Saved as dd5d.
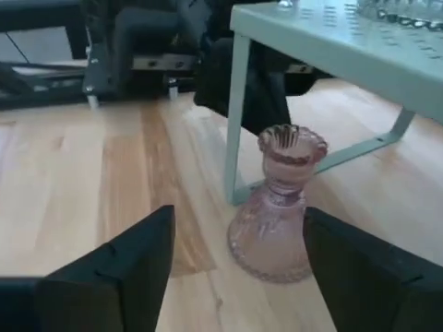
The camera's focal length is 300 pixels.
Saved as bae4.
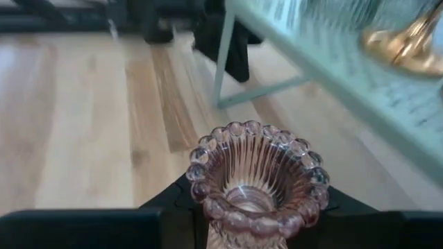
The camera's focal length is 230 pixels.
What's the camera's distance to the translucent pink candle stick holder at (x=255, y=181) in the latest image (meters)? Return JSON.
{"result_m": 0.094}
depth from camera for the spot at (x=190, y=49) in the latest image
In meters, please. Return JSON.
{"result_m": 0.408}
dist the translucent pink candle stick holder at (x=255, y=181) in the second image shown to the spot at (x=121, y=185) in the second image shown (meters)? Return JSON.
{"result_m": 0.181}
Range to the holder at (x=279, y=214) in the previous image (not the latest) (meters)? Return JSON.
{"result_m": 0.188}
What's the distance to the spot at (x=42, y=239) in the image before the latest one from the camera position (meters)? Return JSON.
{"result_m": 0.220}
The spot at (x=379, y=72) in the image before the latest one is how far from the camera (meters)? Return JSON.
{"result_m": 0.103}
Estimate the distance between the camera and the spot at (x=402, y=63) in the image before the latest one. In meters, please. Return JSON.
{"result_m": 0.096}
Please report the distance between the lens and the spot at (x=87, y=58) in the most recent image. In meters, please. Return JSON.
{"result_m": 0.356}
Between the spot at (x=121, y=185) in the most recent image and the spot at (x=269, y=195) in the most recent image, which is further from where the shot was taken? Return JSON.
{"result": "spot at (x=121, y=185) in the most recent image"}
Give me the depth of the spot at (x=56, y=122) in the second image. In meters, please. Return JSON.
{"result_m": 0.270}
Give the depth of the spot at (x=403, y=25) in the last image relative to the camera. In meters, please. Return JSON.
{"result_m": 0.161}
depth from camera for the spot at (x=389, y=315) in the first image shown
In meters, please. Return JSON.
{"result_m": 0.062}
